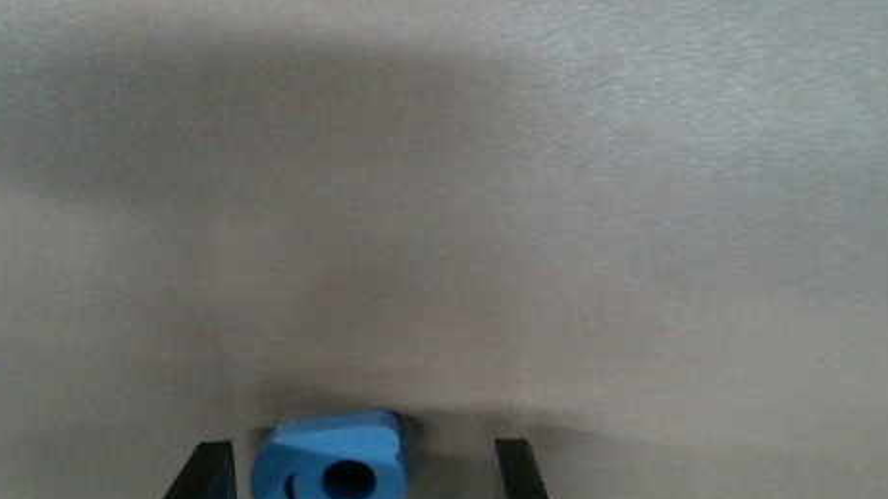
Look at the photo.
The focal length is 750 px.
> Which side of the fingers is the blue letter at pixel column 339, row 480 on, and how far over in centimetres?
0.5 centimetres left
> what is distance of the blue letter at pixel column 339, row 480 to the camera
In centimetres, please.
15.9 centimetres
